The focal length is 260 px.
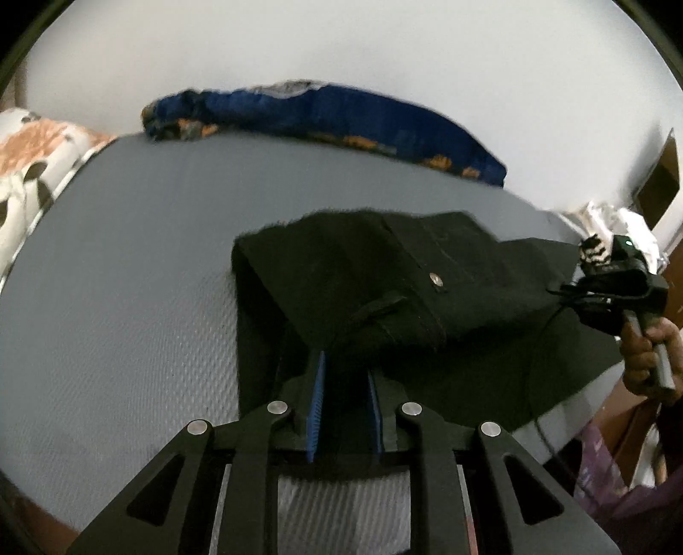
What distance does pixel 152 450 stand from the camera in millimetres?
113

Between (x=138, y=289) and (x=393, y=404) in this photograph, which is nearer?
(x=393, y=404)

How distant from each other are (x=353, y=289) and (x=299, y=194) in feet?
0.68

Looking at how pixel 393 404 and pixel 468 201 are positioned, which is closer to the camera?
pixel 393 404

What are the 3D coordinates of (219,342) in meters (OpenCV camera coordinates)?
(-0.092, 0.040, 0.179)

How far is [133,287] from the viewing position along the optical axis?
0.584 feet

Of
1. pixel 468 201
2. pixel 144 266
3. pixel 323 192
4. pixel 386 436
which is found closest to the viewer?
pixel 386 436

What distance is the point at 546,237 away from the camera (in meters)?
0.54

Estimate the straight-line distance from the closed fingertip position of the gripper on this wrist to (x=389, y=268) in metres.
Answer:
0.07

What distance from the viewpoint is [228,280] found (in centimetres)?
21.3

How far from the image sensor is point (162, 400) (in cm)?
13.8

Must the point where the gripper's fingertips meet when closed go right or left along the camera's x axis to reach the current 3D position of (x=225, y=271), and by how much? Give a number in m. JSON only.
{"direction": "left", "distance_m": 0.104}

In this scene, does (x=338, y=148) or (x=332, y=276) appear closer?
(x=332, y=276)

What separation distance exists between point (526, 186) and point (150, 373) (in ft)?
3.31

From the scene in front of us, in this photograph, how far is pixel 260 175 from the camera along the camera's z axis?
32.3 centimetres

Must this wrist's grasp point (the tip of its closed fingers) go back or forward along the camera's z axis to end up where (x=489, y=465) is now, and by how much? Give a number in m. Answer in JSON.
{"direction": "back", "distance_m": 0.082}

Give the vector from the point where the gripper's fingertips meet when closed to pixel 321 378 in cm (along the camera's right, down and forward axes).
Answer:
(-0.8, -0.1, -3.7)

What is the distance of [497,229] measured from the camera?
17.31 inches

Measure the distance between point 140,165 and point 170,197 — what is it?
0.420 feet

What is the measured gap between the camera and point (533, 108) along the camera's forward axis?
0.45m

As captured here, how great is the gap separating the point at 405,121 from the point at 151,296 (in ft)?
1.62

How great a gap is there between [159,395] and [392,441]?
6.38 inches

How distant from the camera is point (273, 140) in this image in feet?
1.31

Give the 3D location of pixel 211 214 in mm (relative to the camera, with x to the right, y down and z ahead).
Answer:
(-144, -81, 256)

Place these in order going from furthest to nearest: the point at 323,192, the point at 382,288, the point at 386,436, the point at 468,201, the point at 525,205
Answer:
the point at 525,205 > the point at 468,201 > the point at 323,192 > the point at 382,288 > the point at 386,436

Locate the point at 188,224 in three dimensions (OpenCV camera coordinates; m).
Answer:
(-0.162, -0.067, 0.238)

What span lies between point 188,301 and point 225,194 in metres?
0.15
